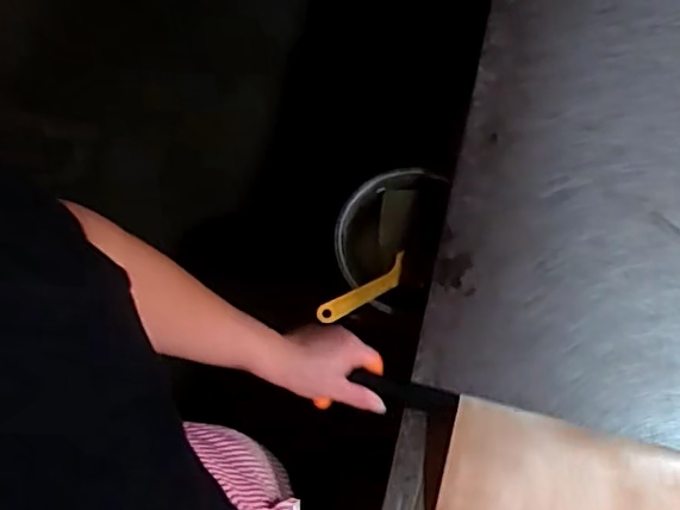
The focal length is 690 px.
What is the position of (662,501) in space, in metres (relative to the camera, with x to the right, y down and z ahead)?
(0.283, 0.216, 0.592)

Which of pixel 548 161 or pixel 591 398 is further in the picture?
pixel 548 161

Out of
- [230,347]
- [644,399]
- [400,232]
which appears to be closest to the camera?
[230,347]

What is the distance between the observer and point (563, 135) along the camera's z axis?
2.502 ft

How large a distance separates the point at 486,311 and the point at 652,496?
226 mm

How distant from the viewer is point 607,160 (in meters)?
0.745

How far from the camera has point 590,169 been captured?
0.745 metres

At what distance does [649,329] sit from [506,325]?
141mm

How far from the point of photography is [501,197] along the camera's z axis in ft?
2.476

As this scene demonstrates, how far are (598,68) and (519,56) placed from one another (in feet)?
0.304

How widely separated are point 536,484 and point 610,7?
578 mm

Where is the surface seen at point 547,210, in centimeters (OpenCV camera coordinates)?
(22.3, -4.8, 73.4)

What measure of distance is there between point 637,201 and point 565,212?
3.04 inches

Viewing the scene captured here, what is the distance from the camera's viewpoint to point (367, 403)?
63.8 centimetres

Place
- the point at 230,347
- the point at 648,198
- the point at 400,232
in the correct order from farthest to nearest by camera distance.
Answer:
the point at 400,232 → the point at 648,198 → the point at 230,347

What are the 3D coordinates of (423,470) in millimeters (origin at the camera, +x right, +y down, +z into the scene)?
(78, 200, 643)

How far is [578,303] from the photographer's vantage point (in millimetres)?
691

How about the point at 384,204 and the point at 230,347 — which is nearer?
the point at 230,347

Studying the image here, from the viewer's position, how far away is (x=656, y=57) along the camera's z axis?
31.28 inches

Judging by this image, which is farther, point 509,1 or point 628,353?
point 509,1

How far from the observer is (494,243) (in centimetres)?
72.9

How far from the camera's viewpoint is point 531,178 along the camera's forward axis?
0.757m

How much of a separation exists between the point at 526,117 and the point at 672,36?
0.210 m
